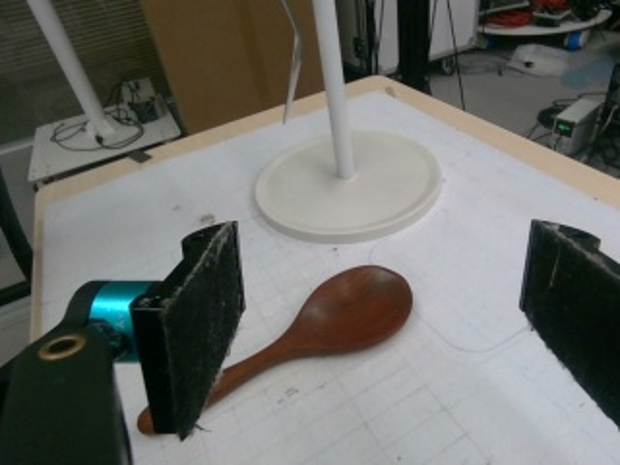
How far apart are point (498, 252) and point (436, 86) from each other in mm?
2213

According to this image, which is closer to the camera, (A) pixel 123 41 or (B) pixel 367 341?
(B) pixel 367 341

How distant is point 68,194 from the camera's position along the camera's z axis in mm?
583

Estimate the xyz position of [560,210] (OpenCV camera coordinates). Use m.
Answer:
(0.242, -0.022, 0.388)

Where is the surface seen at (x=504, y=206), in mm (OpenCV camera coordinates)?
(194, -26, 407)

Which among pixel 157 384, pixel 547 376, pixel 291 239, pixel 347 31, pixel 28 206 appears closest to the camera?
pixel 157 384

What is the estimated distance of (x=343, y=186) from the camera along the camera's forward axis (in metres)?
0.459

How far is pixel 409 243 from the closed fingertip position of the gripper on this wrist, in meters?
0.288

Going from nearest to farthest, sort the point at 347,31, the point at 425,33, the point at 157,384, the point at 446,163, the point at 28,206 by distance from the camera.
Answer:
the point at 157,384, the point at 446,163, the point at 425,33, the point at 28,206, the point at 347,31

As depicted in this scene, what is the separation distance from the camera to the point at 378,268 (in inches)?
13.72

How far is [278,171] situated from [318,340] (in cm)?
25.2

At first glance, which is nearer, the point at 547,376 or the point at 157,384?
the point at 157,384

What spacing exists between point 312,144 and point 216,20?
149.3 centimetres

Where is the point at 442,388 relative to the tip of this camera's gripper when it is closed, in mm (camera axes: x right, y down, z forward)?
(72, 98, 163)

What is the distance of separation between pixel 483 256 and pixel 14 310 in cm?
148.4

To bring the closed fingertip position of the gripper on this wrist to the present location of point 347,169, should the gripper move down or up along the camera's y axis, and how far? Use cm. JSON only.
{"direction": "up", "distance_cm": 7.6}

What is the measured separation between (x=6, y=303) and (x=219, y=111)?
1.122 metres

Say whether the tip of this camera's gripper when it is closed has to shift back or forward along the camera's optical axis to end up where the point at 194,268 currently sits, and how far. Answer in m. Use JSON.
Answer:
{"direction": "back", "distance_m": 0.030}

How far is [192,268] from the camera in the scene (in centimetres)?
8.1

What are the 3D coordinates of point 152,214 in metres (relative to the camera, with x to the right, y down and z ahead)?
(-0.181, -0.021, 0.499)

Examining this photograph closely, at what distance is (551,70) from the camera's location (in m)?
2.247

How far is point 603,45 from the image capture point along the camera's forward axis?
8.017 ft

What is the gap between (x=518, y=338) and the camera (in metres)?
0.293

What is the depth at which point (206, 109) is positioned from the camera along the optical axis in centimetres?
195.6

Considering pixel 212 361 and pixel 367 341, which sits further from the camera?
pixel 367 341

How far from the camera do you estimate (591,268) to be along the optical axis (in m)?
0.073

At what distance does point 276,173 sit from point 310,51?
1.669 meters
